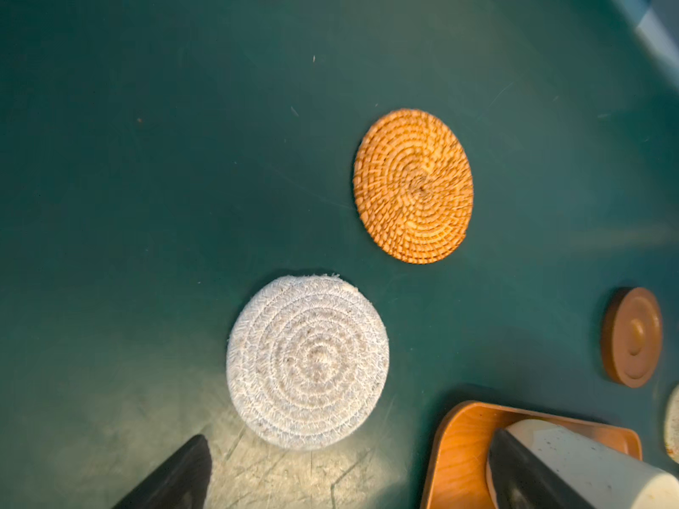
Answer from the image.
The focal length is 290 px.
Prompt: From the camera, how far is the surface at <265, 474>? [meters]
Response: 0.167 m.

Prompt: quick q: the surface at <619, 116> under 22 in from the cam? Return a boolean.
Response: True

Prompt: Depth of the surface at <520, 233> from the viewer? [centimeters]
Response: 26.1 cm.

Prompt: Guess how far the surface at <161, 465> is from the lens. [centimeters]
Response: 14.6 cm.

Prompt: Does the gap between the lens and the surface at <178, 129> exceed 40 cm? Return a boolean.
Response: False

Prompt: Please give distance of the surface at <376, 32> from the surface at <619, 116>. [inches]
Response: 12.5 in.

